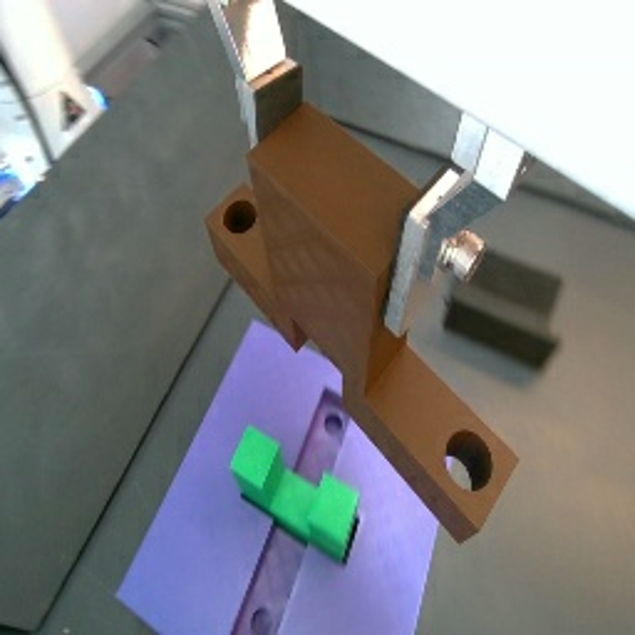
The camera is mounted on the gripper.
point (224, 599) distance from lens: 31.8 centimeters
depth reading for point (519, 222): 55.3 centimeters
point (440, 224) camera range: 11.2 centimeters
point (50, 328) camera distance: 37.4 centimeters
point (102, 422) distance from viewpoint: 40.5 centimeters
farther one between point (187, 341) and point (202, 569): Point (187, 341)
